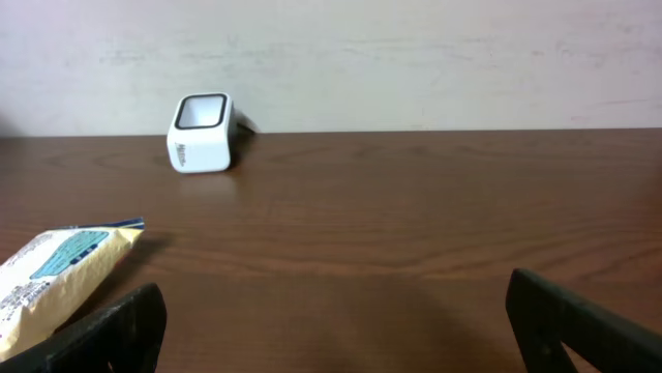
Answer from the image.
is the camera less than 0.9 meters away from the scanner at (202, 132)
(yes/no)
yes
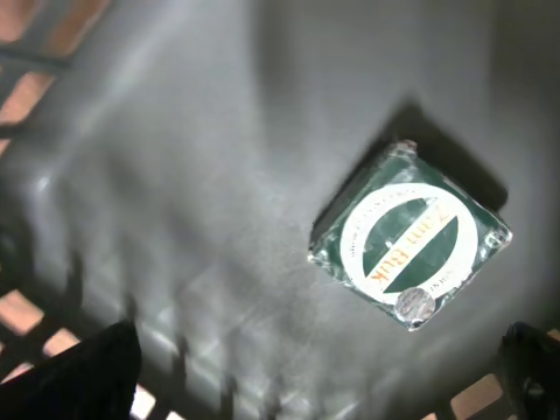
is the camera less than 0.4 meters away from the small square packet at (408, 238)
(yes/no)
yes
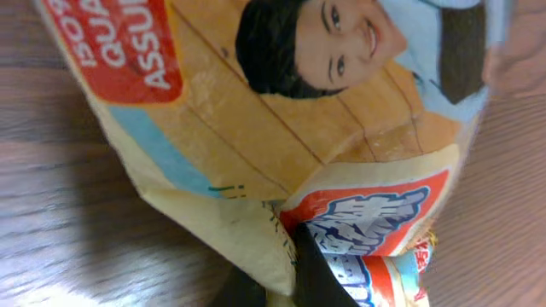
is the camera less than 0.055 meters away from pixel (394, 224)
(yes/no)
no
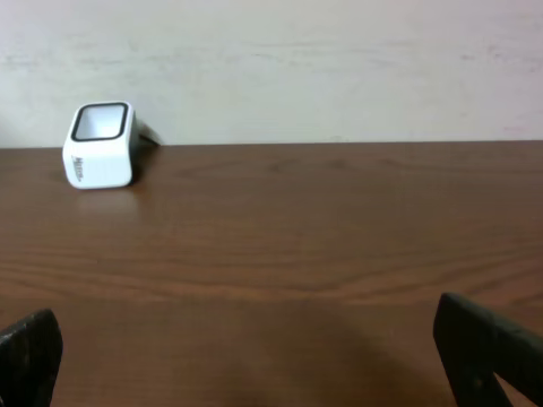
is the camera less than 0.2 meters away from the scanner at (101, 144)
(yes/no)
no
